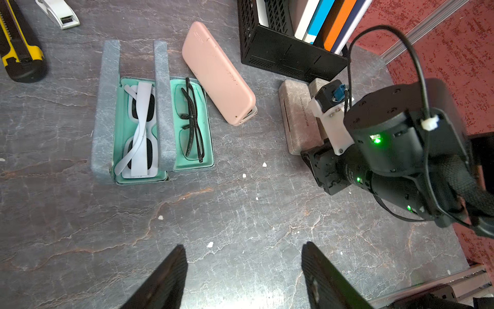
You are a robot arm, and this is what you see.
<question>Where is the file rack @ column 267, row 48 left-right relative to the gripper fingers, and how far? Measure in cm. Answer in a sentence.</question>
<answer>The left/right displacement of the file rack @ column 267, row 48 relative to the tool tip is 4.9 cm right.</answer>
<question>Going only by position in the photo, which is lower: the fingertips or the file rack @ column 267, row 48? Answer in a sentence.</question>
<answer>In the photo, the fingertips appear lower than the file rack @ column 267, row 48.</answer>
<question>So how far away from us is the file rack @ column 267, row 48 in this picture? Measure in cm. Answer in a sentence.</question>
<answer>The estimated depth of the file rack @ column 267, row 48 from the camera is 37.6 cm.</answer>
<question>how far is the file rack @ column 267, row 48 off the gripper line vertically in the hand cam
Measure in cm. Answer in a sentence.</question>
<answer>To bring the jaws onto the file rack @ column 267, row 48 vertically in the wrist view, the gripper should travel 10.8 cm up.</answer>
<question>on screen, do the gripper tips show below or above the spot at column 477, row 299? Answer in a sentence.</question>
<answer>The gripper tips appear above the spot at column 477, row 299 in the camera image.</answer>
